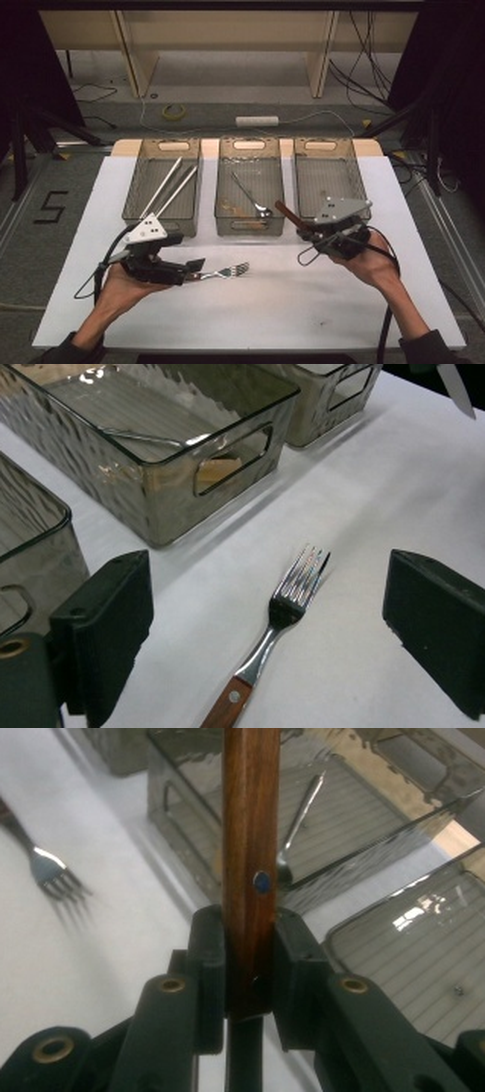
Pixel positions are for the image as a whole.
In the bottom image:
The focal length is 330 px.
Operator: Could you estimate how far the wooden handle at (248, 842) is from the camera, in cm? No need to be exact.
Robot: 7 cm
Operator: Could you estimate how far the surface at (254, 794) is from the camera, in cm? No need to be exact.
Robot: 7 cm
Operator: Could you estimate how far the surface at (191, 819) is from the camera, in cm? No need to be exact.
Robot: 22 cm
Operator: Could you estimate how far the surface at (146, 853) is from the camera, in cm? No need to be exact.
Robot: 26 cm
